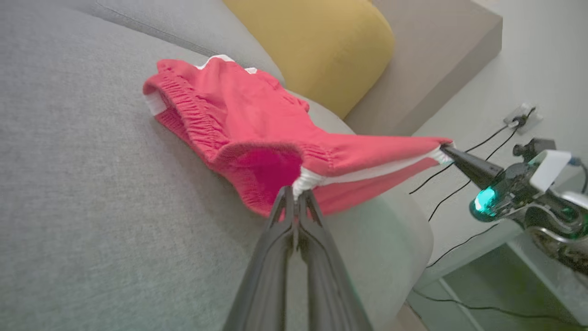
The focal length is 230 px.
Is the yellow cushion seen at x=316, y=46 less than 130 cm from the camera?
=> Yep
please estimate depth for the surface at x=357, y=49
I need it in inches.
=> I'd say 28.7 in.
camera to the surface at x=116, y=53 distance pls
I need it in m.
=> Looks like 0.222 m.
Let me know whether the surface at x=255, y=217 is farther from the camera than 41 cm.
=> Nope
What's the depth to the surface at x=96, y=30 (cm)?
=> Looks like 23.5 cm.
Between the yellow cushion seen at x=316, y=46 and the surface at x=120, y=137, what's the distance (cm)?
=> It comes to 72.8 cm.
